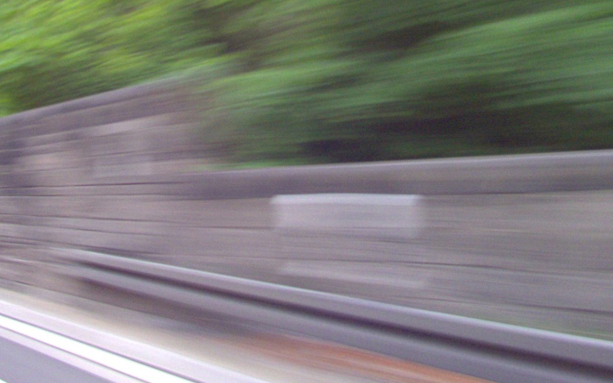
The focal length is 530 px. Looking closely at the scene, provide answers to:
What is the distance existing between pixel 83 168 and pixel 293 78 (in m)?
2.82

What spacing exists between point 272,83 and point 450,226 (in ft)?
10.8

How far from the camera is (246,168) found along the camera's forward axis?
15.9 feet

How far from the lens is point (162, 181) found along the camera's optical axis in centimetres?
515

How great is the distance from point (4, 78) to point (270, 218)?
31.3 ft

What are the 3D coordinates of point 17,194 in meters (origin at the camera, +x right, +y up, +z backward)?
(-4.08, -0.05, -6.96)

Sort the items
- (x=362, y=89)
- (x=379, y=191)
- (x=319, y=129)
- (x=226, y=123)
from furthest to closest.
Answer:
(x=319, y=129) > (x=362, y=89) > (x=226, y=123) > (x=379, y=191)

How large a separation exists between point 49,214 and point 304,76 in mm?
3703

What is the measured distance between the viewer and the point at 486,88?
19.9 ft

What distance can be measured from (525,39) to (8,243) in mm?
6877

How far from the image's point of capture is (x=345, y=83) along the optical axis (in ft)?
24.4

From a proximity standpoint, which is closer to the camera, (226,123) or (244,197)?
(244,197)

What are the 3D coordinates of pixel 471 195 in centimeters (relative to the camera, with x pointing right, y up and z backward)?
(121, -3, -416)

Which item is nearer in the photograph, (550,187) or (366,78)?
(550,187)

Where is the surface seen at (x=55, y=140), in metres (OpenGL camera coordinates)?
(-3.26, 0.64, -6.45)

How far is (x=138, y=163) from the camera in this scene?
17.6 ft

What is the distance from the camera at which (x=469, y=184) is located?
13.7 feet

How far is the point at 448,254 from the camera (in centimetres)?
416

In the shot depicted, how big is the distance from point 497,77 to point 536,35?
1155mm

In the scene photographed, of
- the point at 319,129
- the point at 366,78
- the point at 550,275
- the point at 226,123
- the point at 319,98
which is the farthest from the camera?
the point at 319,98

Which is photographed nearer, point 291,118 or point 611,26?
point 611,26

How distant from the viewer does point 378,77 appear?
6.01 m

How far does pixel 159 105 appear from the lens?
5.25 meters
